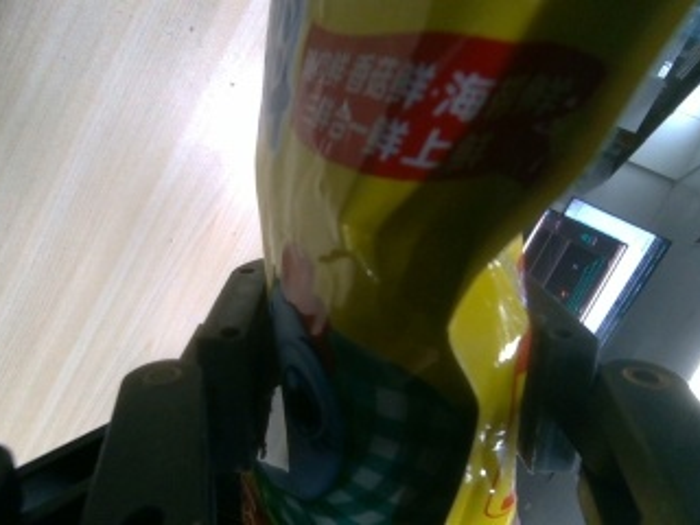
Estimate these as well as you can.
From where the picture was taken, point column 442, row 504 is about 72 millimeters away.
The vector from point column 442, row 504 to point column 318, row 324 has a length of 33 millimeters.
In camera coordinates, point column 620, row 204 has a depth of 3899 millimeters.
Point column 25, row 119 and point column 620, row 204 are 4397 millimeters apart.
